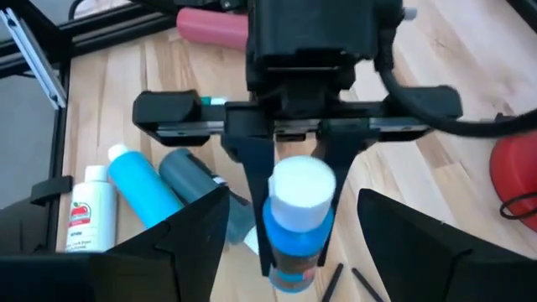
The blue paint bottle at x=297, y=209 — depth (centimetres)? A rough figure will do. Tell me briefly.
Depth: 10 cm.
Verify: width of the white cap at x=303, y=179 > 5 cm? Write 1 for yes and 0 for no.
0
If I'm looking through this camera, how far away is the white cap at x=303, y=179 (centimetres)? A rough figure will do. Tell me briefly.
Depth: 11 cm.
